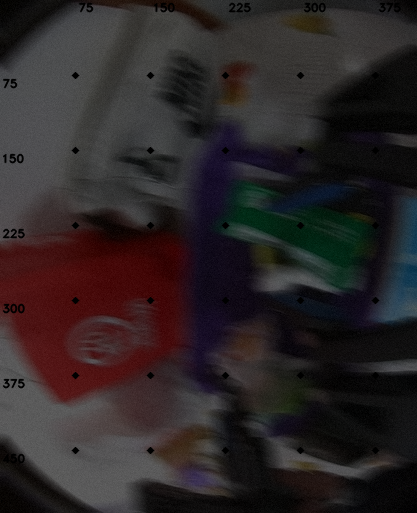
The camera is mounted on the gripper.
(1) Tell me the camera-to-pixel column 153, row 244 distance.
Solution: roughly 25.3 cm
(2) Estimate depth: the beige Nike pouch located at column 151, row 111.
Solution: roughly 15.6 cm
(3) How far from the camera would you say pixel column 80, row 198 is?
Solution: roughly 16.7 cm
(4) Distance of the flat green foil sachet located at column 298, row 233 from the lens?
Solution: roughly 14.5 cm
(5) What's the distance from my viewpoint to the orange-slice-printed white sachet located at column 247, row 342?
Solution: roughly 21.1 cm
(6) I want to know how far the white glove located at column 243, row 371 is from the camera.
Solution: roughly 19.2 cm
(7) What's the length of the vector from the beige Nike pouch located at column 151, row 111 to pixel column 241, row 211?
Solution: roughly 14.1 cm
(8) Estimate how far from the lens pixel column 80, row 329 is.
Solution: roughly 17.8 cm
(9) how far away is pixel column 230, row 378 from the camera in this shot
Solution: roughly 21.0 cm
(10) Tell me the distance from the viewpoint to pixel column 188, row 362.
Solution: roughly 29.0 cm
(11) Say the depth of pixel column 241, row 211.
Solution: roughly 17.6 cm
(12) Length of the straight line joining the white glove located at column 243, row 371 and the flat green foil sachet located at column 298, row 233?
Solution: roughly 15.9 cm
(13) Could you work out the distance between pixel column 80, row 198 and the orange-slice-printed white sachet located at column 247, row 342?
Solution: roughly 24.6 cm
